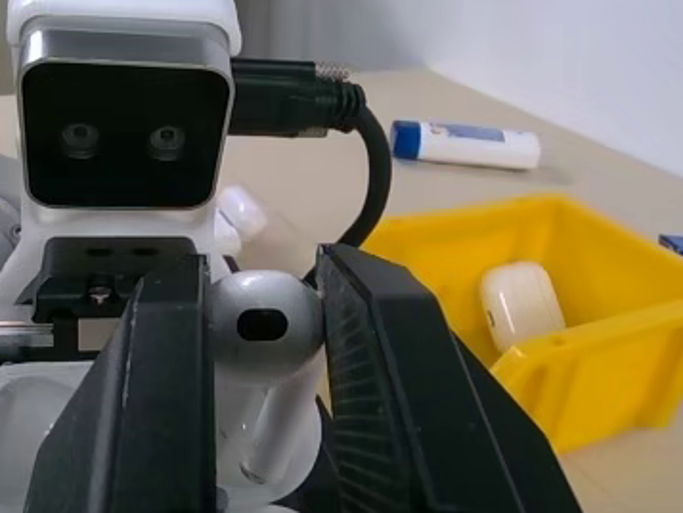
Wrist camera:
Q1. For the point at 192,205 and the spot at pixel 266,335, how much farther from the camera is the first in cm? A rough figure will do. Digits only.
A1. 7

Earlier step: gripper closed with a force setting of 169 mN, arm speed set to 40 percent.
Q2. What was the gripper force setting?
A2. 169 mN

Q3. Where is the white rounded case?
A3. The white rounded case is inside the yellow bin.

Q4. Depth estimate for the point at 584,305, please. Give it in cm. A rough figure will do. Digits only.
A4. 46

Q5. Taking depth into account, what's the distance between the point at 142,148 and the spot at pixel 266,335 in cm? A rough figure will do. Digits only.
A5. 7

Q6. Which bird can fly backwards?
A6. The hummingbird

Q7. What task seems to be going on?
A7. The gripper seems to be picking up a white earbud.

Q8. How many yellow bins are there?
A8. One yellow bin

